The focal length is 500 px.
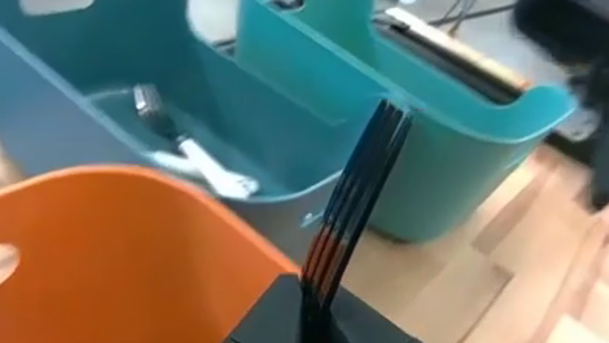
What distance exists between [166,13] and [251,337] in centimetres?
40.1

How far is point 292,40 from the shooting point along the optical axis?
39.0 centimetres

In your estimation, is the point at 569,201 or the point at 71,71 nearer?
the point at 71,71

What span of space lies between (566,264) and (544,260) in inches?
0.86

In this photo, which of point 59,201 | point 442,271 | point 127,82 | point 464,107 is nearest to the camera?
point 59,201

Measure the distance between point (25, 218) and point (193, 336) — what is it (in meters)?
0.094

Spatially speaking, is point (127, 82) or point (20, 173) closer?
point (20, 173)

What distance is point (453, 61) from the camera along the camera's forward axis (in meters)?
0.739

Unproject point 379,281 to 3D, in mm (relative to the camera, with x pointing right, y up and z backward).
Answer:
(54, -81, -368)

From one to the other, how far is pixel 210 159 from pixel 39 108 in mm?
165

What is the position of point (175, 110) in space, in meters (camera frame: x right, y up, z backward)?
(-0.117, 0.055, -0.447)

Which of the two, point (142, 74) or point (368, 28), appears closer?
point (142, 74)

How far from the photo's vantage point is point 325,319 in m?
0.085

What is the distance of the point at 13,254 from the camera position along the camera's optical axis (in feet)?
0.622

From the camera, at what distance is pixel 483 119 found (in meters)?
0.495

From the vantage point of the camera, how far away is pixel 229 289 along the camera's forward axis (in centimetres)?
20.7

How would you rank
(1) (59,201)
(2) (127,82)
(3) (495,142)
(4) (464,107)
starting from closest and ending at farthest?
(1) (59,201), (3) (495,142), (2) (127,82), (4) (464,107)

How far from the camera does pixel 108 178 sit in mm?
200

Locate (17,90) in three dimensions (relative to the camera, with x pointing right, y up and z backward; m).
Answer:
(-0.160, 0.046, -0.269)

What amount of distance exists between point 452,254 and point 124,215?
0.965 feet

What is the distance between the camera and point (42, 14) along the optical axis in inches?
14.43

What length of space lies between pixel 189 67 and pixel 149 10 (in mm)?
57

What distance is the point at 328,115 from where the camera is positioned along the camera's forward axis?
1.246ft
